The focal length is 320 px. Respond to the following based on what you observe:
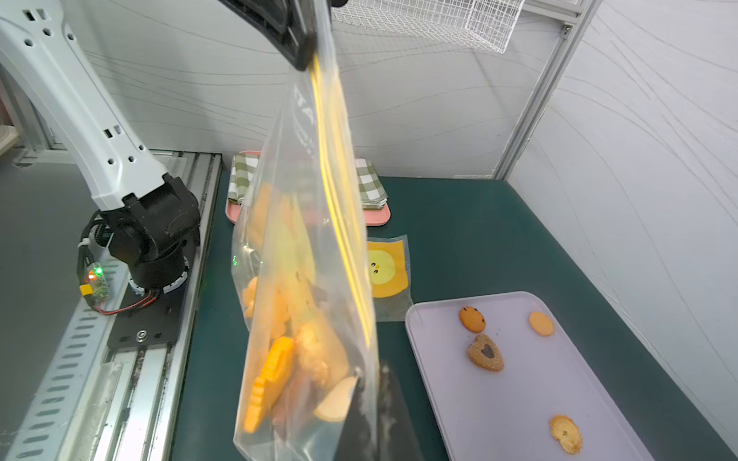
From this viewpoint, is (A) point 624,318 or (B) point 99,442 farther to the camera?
(A) point 624,318

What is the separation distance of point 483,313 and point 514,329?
0.055 metres

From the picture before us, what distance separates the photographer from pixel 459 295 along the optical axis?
0.578 m

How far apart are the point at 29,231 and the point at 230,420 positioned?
401mm

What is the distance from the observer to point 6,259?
43.9cm

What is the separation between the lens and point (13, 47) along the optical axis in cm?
26.7

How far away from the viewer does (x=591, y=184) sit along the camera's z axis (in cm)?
69.3

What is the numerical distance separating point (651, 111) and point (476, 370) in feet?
1.769

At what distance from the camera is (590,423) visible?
46.4 centimetres

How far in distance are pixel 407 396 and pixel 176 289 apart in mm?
339

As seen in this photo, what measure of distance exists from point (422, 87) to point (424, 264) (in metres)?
0.367

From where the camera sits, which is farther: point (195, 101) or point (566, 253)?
point (566, 253)

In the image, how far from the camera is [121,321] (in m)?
0.409

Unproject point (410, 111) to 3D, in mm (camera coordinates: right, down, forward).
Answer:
(97, -258, 736)

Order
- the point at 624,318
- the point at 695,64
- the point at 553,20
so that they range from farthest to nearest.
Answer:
1. the point at 553,20
2. the point at 624,318
3. the point at 695,64

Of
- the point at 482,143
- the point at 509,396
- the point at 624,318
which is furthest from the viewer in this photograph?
the point at 482,143

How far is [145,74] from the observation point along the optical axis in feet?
1.893

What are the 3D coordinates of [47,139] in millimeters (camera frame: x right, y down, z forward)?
(-590, -157, 594)

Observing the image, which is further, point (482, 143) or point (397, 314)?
point (482, 143)

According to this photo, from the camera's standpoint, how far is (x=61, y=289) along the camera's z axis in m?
0.427

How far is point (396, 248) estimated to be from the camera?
0.623 metres

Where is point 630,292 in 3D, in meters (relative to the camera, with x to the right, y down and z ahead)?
(0.499, 0.109, 0.622)

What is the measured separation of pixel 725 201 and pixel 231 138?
34.25 inches
